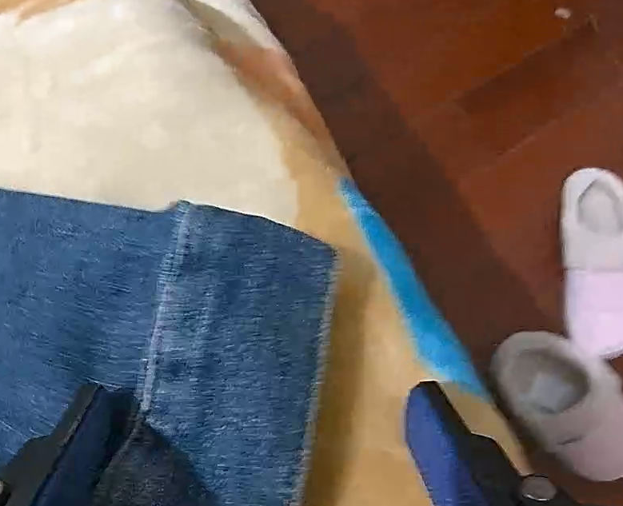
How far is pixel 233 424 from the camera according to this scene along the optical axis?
0.393 feet

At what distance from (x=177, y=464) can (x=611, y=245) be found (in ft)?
2.12

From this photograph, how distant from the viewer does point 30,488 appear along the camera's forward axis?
6.6 cm

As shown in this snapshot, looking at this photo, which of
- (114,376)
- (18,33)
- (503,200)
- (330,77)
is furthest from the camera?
(330,77)

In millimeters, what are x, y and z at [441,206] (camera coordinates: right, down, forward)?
(194, -69, 715)

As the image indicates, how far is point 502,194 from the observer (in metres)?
0.69

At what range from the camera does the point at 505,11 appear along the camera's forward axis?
0.77 meters

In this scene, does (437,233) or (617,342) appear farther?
(437,233)

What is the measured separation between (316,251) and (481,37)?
2.588 feet

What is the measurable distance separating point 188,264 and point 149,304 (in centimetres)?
1.5

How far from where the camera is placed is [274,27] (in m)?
0.89

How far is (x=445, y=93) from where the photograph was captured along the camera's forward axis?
76.0 cm

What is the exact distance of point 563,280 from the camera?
638 mm

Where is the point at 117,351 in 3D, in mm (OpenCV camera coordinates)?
(-51, 27, 123)

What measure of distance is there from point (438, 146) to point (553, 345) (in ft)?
1.14

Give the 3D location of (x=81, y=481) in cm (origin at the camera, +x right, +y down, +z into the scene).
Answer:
(-4.4, 4.6, 8.2)

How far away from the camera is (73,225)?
0.434 ft

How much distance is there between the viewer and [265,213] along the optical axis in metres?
0.17

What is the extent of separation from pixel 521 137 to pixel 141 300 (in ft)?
2.36

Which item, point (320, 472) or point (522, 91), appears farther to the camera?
point (522, 91)

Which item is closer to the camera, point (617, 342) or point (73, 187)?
point (73, 187)

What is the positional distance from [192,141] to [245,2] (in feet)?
0.78

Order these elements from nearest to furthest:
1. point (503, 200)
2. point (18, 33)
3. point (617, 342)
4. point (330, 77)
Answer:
1. point (18, 33)
2. point (617, 342)
3. point (503, 200)
4. point (330, 77)
